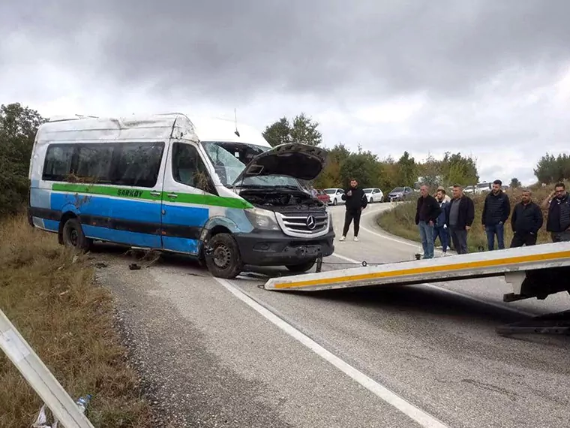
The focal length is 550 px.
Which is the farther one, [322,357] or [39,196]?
[39,196]

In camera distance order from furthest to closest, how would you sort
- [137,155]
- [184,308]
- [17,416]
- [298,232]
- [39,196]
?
[39,196], [137,155], [298,232], [184,308], [17,416]

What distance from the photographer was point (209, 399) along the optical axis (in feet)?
12.4

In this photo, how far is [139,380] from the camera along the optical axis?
160 inches

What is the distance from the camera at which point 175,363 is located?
444cm

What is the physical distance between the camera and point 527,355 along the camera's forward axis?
490cm

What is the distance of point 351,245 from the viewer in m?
14.4

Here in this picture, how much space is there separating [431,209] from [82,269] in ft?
22.0

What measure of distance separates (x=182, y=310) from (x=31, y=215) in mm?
7063

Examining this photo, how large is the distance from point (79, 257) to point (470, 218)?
755cm

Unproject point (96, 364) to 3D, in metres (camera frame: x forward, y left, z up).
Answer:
(4.27, 1.45, -1.16)

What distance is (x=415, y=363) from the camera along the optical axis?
4556mm

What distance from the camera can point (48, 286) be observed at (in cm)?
774

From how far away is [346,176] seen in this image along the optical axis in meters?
63.2

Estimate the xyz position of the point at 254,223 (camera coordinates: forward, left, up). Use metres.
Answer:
(7.71, 0.42, -0.13)

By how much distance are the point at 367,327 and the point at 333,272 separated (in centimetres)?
124

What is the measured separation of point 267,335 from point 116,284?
329 cm

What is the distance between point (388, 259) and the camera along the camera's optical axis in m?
11.5

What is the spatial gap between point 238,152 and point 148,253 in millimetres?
2500

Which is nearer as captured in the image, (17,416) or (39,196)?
(17,416)

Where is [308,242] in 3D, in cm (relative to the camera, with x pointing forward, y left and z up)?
(802, -35, -41)

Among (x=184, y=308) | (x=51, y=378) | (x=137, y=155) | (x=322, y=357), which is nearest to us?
(x=51, y=378)
